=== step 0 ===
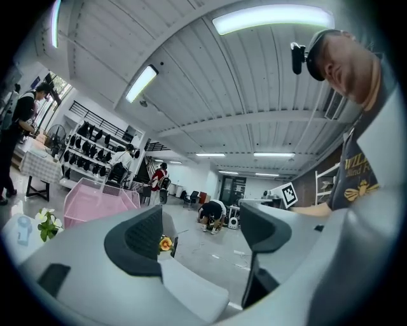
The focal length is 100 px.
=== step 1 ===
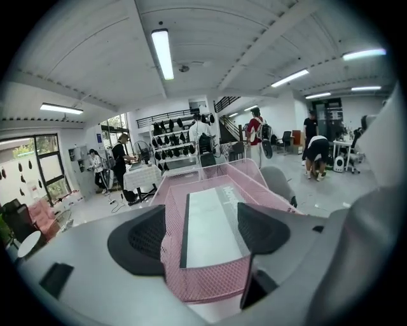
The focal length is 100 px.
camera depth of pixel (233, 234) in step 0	2.62 meters
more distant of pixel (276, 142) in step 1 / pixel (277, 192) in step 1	Pixel (276, 142) in step 1
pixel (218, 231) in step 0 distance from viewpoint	2.61 meters
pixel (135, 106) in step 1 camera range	2.72 meters
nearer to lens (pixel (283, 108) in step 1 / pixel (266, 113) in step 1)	Pixel (283, 108) in step 1
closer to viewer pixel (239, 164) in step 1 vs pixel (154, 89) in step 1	Pixel (239, 164) in step 1
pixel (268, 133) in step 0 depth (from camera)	2.31 meters
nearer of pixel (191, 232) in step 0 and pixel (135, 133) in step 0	Pixel (191, 232) in step 0
